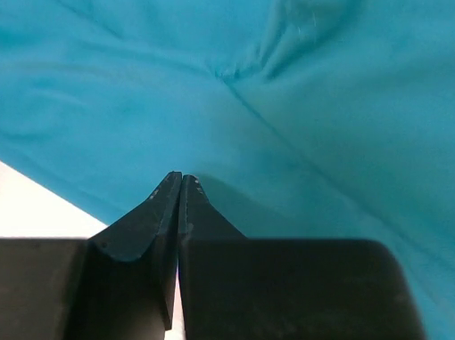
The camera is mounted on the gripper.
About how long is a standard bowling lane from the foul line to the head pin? About 18 metres (60 feet).
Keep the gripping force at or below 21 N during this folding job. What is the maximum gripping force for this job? The maximum gripping force is 21 N.
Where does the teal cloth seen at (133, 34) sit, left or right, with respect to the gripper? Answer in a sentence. That's left.
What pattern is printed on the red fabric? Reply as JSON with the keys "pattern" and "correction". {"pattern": null, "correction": "The fabric is teal blue, not red, and it looks plain with no printed pattern."}
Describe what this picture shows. Dark gripper fingers are at the bottom of the view, in front of a creased teal-blue piece of fabric with a seam or fold line, lying on a pale surface.
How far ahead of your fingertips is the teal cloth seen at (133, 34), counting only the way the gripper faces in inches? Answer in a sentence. It's 2.6 in.
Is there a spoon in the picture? No, there isn't.
